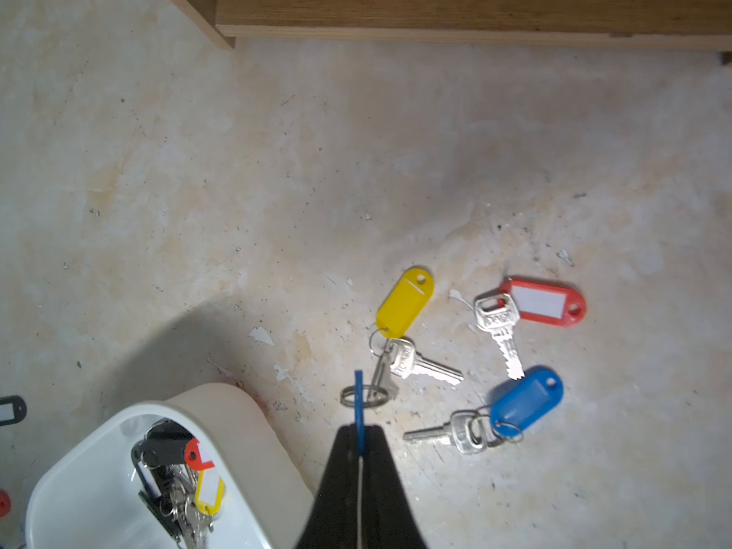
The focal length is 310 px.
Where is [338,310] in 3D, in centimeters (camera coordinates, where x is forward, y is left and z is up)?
(21.5, 1.9, -2.3)

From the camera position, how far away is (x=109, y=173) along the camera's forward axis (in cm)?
23.9

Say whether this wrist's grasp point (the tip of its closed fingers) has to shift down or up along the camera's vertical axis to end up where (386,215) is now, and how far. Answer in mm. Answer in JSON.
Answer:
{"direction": "up", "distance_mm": 86}

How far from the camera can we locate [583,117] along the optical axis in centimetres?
18.6

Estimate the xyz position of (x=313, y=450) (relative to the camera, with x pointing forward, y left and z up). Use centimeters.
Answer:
(22.3, 3.9, -11.9)

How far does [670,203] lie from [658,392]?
0.330 feet

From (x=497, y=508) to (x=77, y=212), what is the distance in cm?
38.3

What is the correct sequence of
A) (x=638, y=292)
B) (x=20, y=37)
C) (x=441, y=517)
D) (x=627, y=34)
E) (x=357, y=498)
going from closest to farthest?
1. (x=357, y=498)
2. (x=627, y=34)
3. (x=638, y=292)
4. (x=441, y=517)
5. (x=20, y=37)

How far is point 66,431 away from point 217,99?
0.991 ft

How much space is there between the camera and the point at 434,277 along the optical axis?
20.4cm

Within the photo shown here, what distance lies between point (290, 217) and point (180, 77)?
0.443 feet

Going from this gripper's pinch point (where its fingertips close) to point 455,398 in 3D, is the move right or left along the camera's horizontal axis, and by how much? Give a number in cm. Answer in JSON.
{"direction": "right", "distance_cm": 6.3}

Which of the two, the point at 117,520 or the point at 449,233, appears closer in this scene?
the point at 449,233

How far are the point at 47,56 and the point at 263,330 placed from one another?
28.9 centimetres

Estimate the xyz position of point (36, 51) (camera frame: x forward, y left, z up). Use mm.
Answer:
(243, 284, 178)

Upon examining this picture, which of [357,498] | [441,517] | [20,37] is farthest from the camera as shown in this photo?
[20,37]

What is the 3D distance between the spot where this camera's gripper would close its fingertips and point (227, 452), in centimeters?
11.0

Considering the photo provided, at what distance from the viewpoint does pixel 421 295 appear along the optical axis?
7.98 inches

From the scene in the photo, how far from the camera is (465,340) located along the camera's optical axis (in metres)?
0.203

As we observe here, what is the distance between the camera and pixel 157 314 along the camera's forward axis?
23.9cm

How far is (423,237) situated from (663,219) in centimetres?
13.1

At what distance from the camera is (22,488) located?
0.273 metres

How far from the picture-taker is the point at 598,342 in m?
0.192

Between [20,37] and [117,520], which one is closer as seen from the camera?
[117,520]

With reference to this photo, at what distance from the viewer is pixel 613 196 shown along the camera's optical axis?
0.186 meters

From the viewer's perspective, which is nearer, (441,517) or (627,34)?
(627,34)

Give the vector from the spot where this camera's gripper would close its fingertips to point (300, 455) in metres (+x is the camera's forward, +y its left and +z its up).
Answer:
(0.129, 0.043, -0.075)
